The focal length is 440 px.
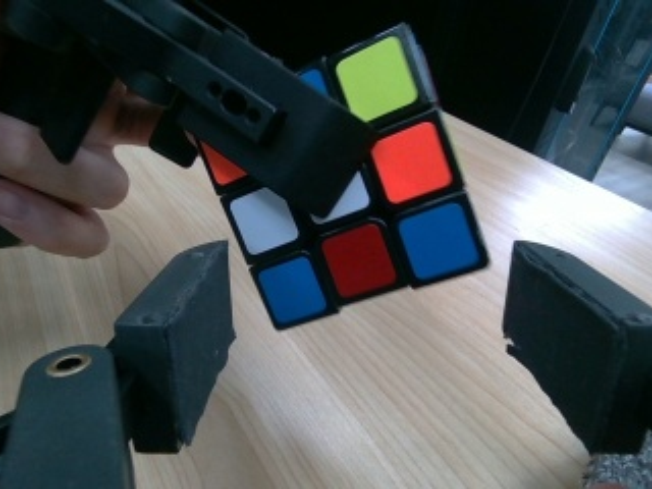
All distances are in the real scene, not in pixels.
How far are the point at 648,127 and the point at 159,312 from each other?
3199 mm

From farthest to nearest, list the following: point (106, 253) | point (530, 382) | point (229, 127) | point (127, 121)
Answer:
point (106, 253), point (530, 382), point (127, 121), point (229, 127)

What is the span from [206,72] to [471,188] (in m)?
0.37

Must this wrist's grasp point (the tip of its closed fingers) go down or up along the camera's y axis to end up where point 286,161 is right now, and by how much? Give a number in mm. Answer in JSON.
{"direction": "up", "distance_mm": 21}

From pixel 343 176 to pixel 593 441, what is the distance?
70mm

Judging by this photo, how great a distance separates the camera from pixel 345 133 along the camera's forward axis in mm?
75

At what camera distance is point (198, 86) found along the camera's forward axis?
0.249ft

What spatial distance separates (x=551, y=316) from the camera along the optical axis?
0.10 meters

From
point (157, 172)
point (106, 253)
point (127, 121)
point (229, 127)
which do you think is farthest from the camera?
point (157, 172)

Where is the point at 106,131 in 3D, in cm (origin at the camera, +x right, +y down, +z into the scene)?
(-8.5, -4.4, 17.2)

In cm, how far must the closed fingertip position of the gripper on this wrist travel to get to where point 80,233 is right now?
10.4

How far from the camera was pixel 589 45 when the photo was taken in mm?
1244

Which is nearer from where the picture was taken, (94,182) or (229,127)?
(229,127)

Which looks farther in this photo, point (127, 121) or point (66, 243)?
point (127, 121)

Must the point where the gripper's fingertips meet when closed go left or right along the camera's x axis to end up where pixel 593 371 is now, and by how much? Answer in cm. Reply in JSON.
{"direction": "right", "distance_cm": 4.1}

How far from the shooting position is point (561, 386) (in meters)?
0.10

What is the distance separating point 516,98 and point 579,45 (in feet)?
0.68

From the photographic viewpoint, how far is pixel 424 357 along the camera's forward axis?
226mm

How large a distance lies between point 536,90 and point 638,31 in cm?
51.2

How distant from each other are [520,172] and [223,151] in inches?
17.69

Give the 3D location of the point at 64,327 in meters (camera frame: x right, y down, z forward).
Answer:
(-0.122, 0.039, 0.208)

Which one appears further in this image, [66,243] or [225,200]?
[66,243]

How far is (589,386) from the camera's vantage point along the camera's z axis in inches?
3.36

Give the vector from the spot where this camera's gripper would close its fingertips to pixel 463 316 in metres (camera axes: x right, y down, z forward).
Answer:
(0.070, 0.036, 0.146)

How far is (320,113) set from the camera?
2.92 inches

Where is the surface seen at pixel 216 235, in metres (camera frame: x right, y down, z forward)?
(-0.070, -0.006, 0.288)

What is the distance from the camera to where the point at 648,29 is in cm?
146.2
